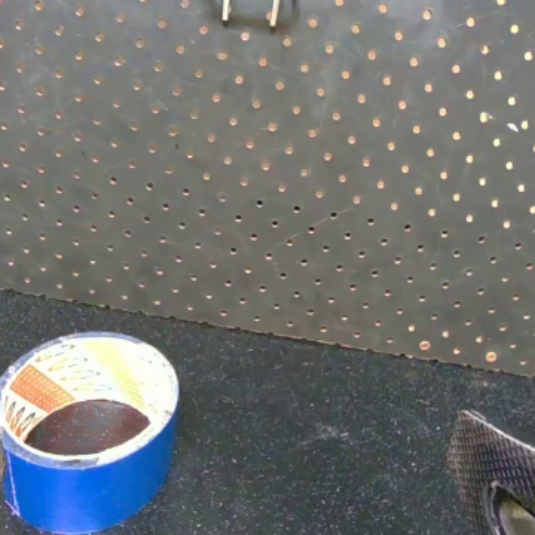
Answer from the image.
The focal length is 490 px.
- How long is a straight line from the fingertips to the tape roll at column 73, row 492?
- about 14.8 centimetres
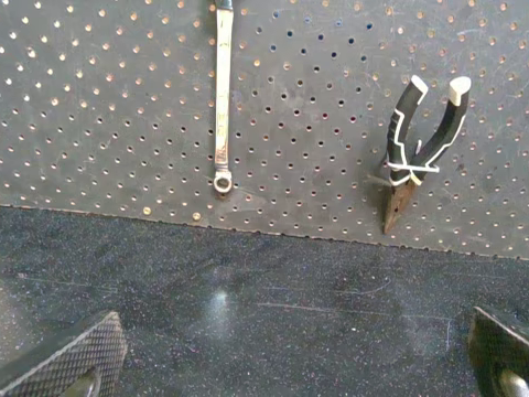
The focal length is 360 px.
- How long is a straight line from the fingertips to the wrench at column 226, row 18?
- about 26.8 centimetres
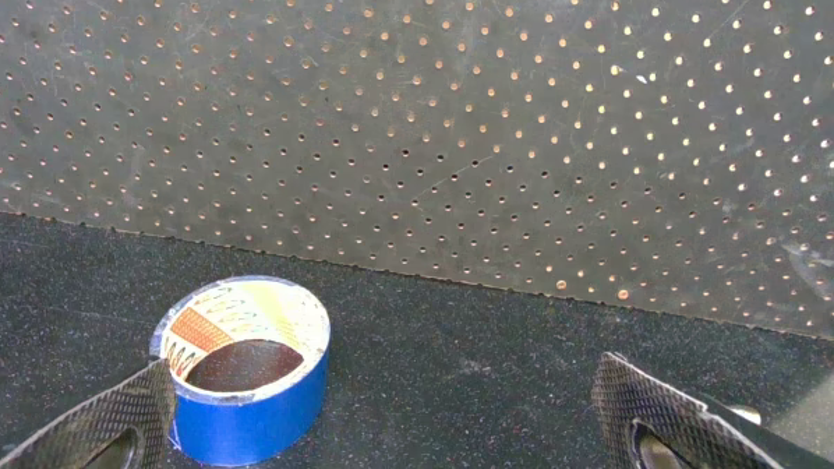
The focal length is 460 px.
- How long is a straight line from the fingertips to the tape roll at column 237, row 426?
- about 14.7 centimetres
